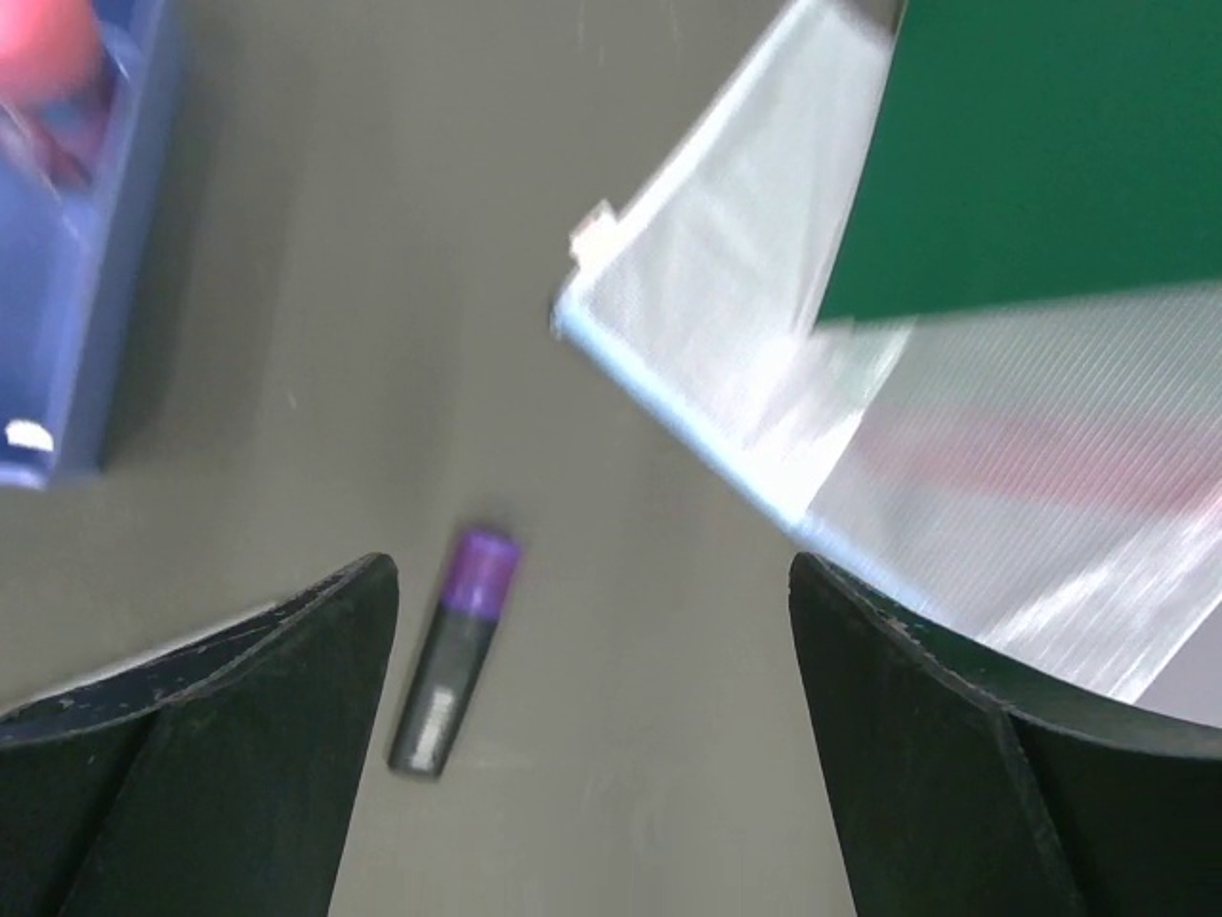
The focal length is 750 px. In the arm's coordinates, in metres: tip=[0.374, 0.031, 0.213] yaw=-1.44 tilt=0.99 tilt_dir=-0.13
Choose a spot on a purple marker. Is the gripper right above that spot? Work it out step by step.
Purple marker: pixel (482, 568)
Going straight down, the gripper lands at: (439, 539)
Error right in the image ≈ 0.016 m
Error up in the image ≈ -0.012 m
Image right, in the arm's axes = (cos(yaw), sin(yaw)) = (cos(-1.44), sin(-1.44)) = (0.130, -0.991)
Image up, in the arm's axes = (-sin(yaw), cos(yaw)) = (0.991, 0.130)
Move = error right × image right + error up × image up = 0.016 × (0.130, -0.991) + (-0.012) × (0.991, 0.130) = (-0.010, -0.017) m
Target = tip + move = (0.374, 0.031) + (-0.010, -0.017) = (0.364, 0.014) m
Distance to move = √((-0.010)² + (-0.017)²) = 0.01972 m
Lined up (within 0.02 m)? 0.01972 < 0.02, so yes
